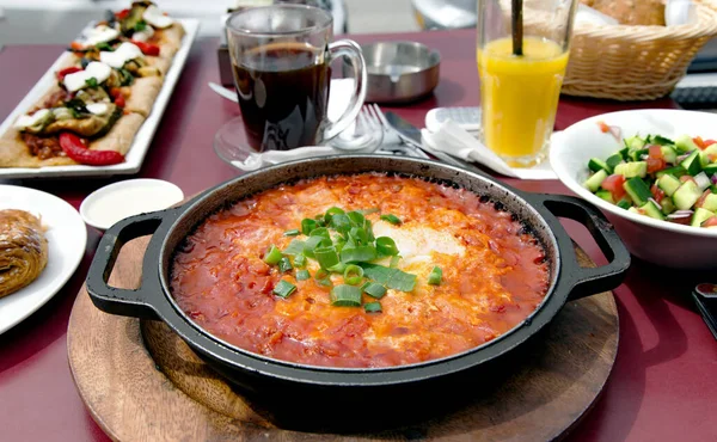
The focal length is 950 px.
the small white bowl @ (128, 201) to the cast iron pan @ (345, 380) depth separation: 205 mm
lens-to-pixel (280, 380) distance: 447 mm
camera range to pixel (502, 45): 696 mm
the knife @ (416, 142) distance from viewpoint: 709 mm
